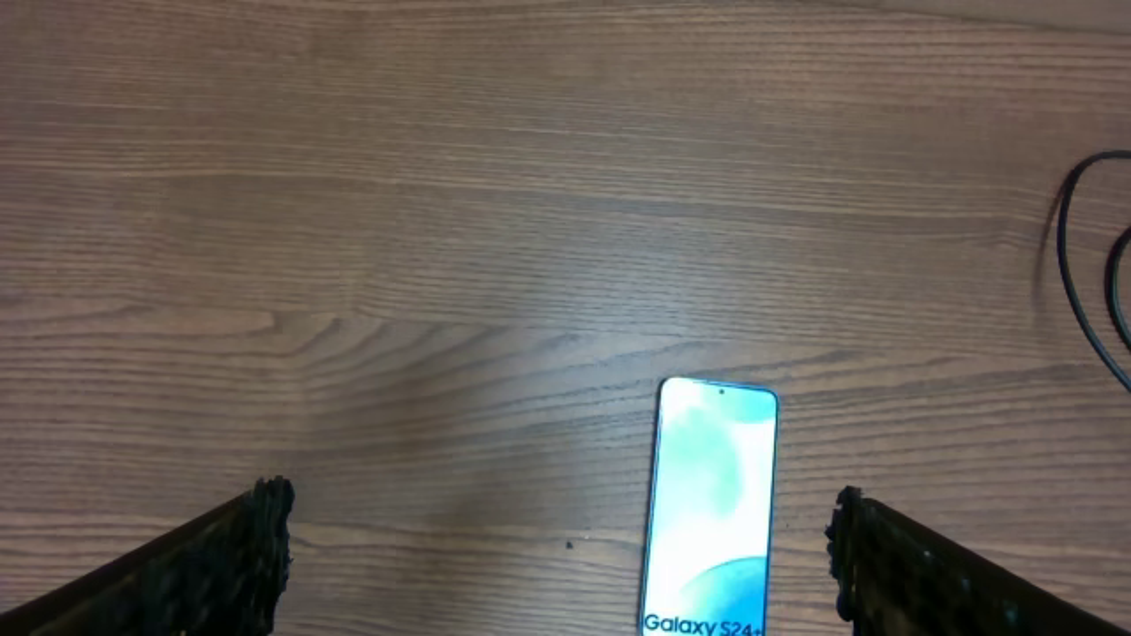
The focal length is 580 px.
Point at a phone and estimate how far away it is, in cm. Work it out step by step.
Position in the image: (704, 585)
Endpoints: (651, 505), (771, 513)
Size in pixels = sqrt((771 - 651)**2 + (513 - 505)**2) = 120 px
Real size ~ 7.4 cm
Depth = focal length * real size / size in pixels = 580 * 7.4 / 120 = 35.8 cm
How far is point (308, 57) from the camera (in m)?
0.376
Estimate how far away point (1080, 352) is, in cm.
39.0
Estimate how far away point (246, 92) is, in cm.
36.9
